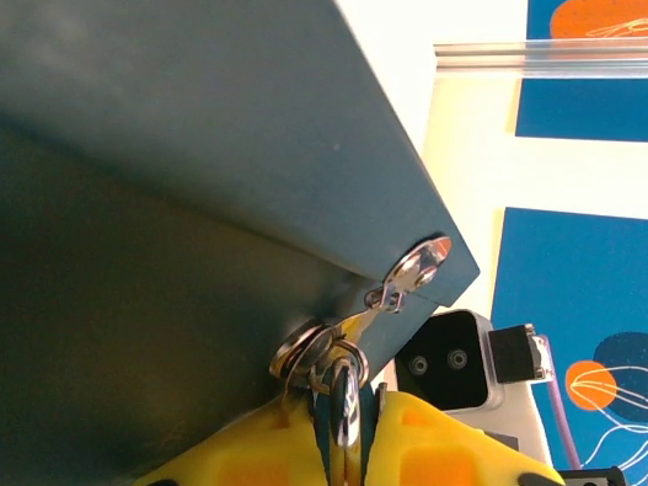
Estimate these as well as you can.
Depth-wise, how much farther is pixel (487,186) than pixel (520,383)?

0.510 m

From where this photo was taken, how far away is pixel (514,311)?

0.660 m

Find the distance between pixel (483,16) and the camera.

0.665 m

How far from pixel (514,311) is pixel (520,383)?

0.494 m

